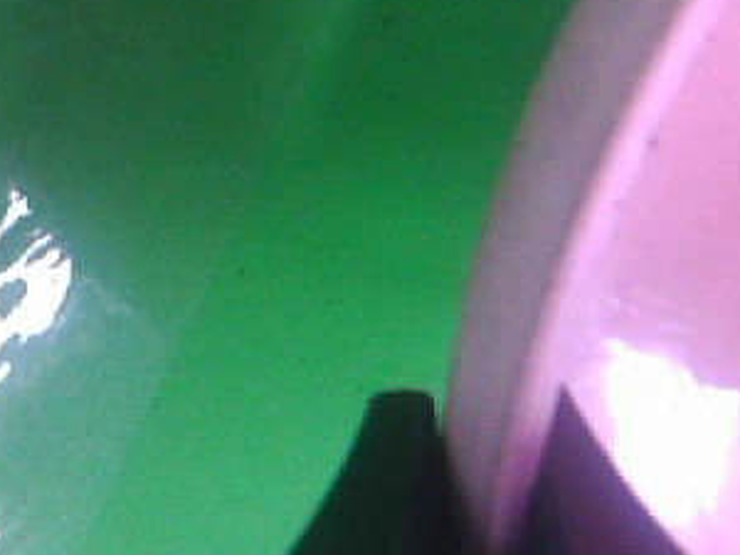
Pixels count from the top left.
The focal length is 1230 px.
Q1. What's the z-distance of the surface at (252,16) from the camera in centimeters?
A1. 18.4

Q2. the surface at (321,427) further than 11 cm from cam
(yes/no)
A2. yes

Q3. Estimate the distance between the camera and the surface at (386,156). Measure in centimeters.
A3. 20.5

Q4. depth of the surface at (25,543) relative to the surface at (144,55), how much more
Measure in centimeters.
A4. 2.7

